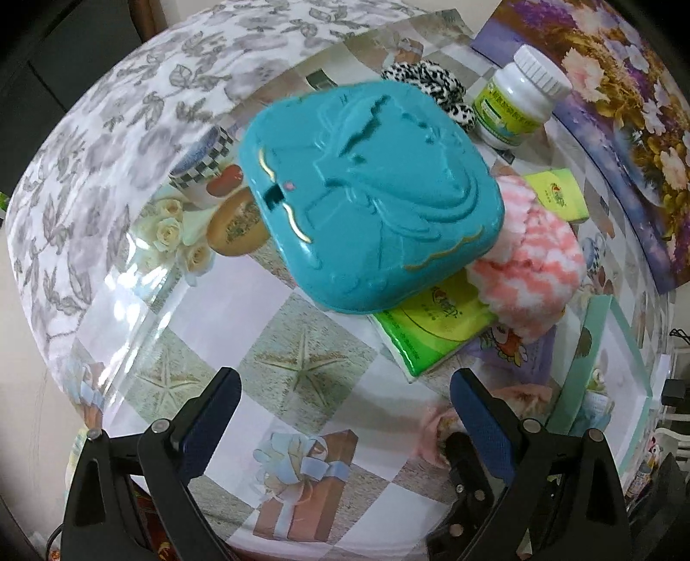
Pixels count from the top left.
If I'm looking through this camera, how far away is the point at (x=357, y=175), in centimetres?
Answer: 6.8 cm
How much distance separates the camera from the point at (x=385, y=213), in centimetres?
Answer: 6.9 cm
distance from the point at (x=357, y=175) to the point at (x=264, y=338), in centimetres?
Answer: 10.7 cm
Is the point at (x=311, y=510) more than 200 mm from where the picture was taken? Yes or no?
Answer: no
